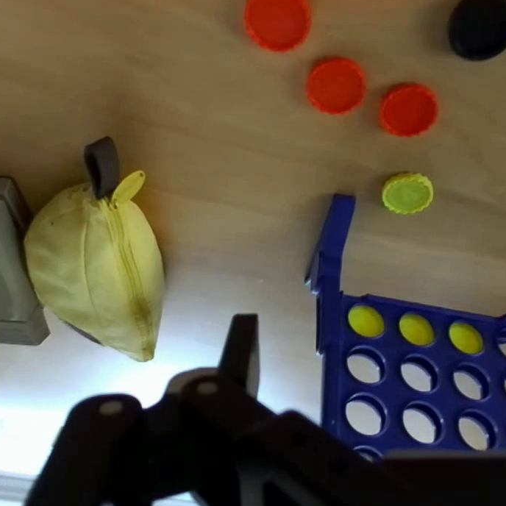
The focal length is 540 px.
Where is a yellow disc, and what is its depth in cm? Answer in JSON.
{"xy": [407, 188], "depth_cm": 34.2}
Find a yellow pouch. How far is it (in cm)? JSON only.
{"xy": [90, 245], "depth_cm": 34.3}
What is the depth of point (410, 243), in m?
0.392
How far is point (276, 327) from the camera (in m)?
0.498
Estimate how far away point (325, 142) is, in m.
0.323
